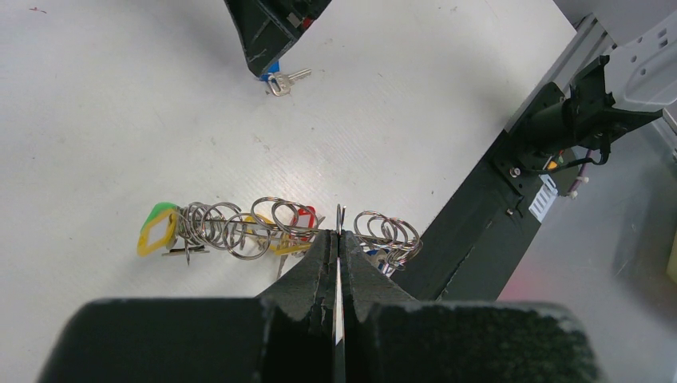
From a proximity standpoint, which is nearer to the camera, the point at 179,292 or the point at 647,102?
the point at 179,292

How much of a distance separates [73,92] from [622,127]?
0.543 m

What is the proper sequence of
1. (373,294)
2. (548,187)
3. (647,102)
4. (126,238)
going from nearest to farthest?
(373,294) < (126,238) < (647,102) < (548,187)

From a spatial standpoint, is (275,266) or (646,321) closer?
(275,266)

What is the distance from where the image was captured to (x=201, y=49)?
35.2cm

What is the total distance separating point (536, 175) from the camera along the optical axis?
48.3cm

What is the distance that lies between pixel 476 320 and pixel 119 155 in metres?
0.351

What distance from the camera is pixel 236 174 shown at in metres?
0.341

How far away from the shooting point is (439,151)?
43.3 cm

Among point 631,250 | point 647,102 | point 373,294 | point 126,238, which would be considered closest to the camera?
point 373,294

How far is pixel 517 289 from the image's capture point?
17.36 inches

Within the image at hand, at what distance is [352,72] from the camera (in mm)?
410

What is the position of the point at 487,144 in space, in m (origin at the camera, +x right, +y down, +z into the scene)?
(0.194, -0.067, 0.464)

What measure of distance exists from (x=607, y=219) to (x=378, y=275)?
23.46 inches

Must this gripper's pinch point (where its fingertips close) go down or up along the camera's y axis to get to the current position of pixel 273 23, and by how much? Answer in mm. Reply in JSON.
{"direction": "up", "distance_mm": 145}

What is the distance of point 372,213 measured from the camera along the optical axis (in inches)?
14.85

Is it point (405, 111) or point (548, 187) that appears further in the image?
point (548, 187)

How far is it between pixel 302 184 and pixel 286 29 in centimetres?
15.9

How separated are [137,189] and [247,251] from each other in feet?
0.369

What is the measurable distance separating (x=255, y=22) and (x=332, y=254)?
222 millimetres

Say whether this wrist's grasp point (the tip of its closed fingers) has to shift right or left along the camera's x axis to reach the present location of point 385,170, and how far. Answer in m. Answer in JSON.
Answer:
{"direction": "right", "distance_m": 0.050}

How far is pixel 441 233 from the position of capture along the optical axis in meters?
0.414

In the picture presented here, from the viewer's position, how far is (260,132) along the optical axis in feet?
1.173

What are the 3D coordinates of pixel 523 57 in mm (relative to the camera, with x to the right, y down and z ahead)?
(276, -209, 524)

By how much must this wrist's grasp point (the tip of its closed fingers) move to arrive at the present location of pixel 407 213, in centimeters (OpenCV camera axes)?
(7.6, 0.3, 25.2)

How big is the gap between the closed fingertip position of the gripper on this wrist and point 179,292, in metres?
0.221

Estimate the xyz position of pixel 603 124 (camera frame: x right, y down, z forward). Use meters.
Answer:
(0.284, -0.077, 0.373)
